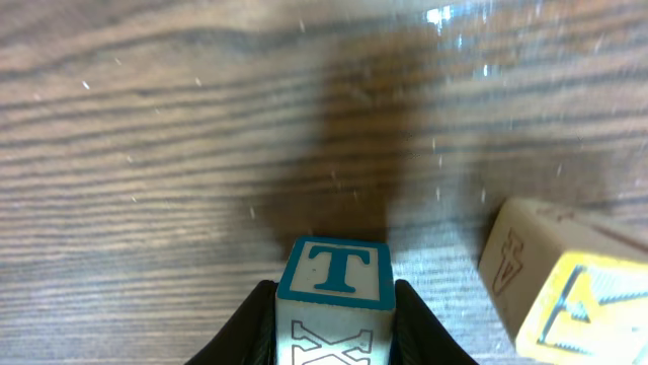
Between the spot at column 225, row 218 and the spot at column 334, row 95, what's the distance, in cm? Tell me briefly. Around 5.5 centimeters.
Between the spot at column 301, row 68 and the spot at column 51, row 247, what's the distance, in cm? Tell me briefly. Around 12.0 centimeters.
Between the spot at column 405, row 272 and the spot at column 19, row 58, what's the distance, in cm? Tell me briefly. Around 14.0 centimeters.
Can you see whether the spot at column 51, row 247 or the spot at column 272, row 100 is farther from the camera? Tell me briefly. The spot at column 51, row 247 is further away.
depth of the spot at column 405, row 272
Measure in cm. Tell me briefly. It's 10.8 centimeters away.
What's the depth to the spot at column 334, row 95, in cm? Tell me briefly. About 9.2 centimeters.
What's the distance from my viewpoint to the spot at column 301, row 68, in cm? Tell me briefly. Close to 9.1 centimeters.
